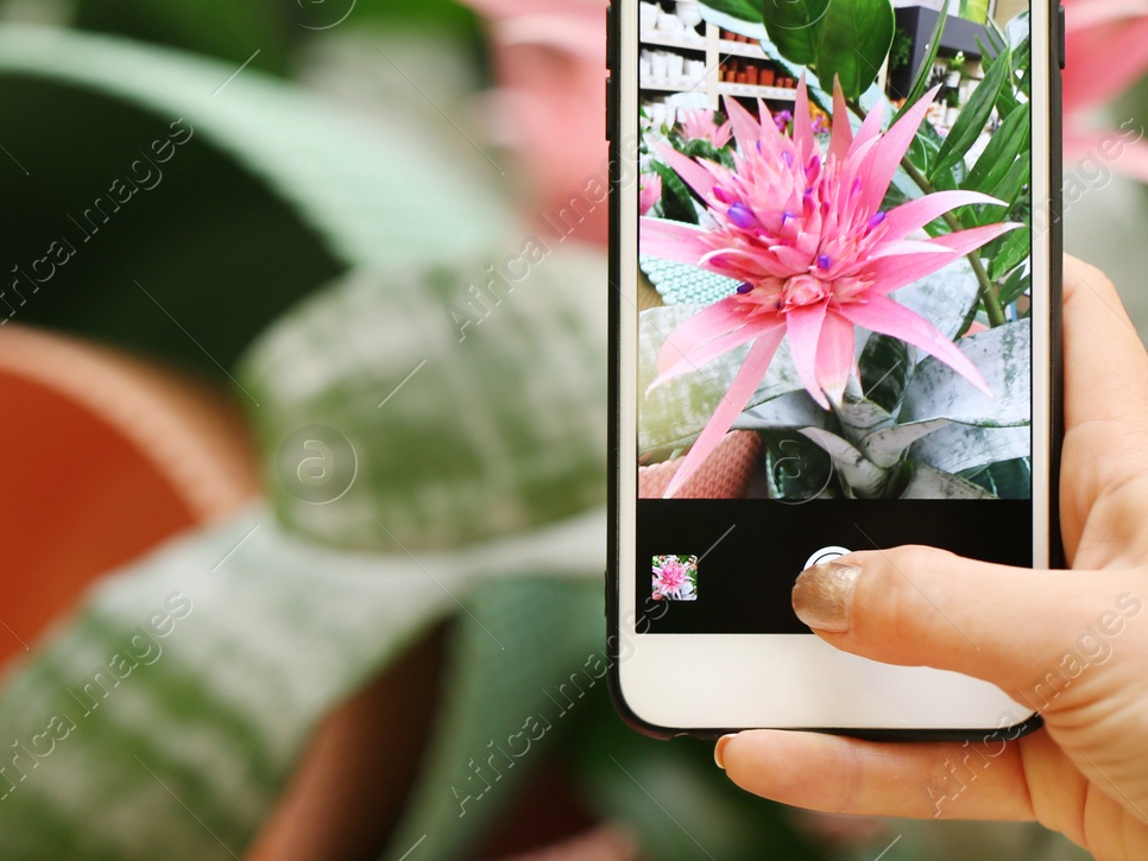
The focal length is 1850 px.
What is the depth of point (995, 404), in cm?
35.5
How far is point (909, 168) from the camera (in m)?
0.349
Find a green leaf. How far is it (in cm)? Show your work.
Location: (440, 398)
Opposite edges: (269, 448), (607, 348)
Span in the image = sqrt((607 - 269)^2 + (448 - 348)^2) = 352 px
Actual span ≈ 7.6 cm
Distance = focal length * actual span / span in the image = 1850 * 7.6 / 352 = 39.9 cm
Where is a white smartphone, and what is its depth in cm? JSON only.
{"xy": [827, 253], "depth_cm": 34.9}
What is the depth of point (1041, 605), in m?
0.317
